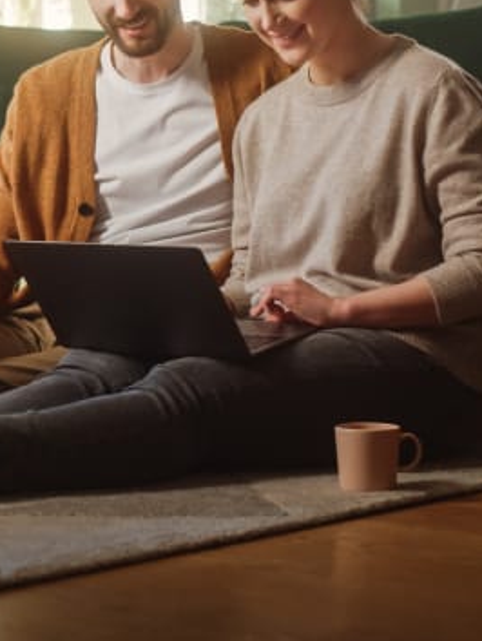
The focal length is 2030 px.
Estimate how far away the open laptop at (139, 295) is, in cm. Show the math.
Endpoints: (45, 318), (309, 328)
True span: about 30.8 cm
Apparent span = sqrt((309 - 45)^2 + (328 - 318)^2) = 264 px
Distance = focal length * true span / apparent span = 2030 * 30.8 / 264 = 236.8 cm
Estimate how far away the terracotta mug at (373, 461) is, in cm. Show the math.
Endpoints: (335, 455), (423, 455)
True span: about 9.8 cm
Apparent span = 423 - 335 = 88 px
Distance = focal length * true span / apparent span = 2030 * 9.8 / 88 = 226.1 cm
